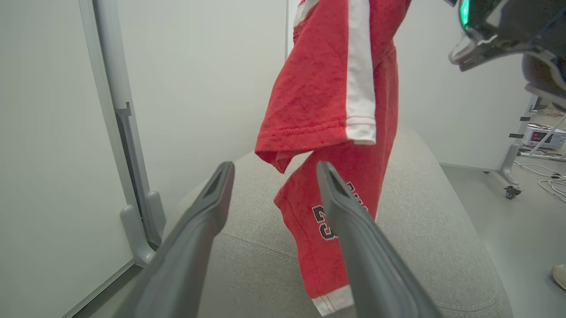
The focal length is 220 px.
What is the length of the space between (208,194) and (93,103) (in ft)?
1.82

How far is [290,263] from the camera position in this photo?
0.30 meters

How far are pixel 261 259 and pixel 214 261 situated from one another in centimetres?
8.4

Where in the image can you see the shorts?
[336, 101]

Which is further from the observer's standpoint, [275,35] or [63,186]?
[275,35]

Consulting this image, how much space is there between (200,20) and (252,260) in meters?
0.73

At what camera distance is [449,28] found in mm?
995

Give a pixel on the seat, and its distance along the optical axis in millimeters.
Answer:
[420, 212], 356 millimeters

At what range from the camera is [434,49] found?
1.05 meters

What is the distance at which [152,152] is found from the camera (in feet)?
2.02

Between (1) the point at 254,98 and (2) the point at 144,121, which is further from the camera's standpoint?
(1) the point at 254,98

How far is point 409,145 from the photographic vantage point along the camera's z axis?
2.266 feet

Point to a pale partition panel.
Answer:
(53, 132)

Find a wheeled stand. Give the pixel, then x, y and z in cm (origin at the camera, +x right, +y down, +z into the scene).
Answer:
[510,190], at (122.3, 20.5, 111.0)

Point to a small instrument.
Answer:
(542, 137)

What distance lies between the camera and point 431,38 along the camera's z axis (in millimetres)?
1036

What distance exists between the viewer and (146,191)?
24.26 inches

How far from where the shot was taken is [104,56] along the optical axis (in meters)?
0.47

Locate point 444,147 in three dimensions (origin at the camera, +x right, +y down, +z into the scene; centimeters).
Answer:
(93.0, -2.5, 123.1)

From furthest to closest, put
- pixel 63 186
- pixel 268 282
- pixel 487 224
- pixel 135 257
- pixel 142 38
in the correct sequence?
pixel 487 224 → pixel 135 257 → pixel 142 38 → pixel 63 186 → pixel 268 282

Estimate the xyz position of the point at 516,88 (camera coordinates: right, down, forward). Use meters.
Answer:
(1.182, -0.321, 1.037)

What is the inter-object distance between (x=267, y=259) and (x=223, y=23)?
82.7cm
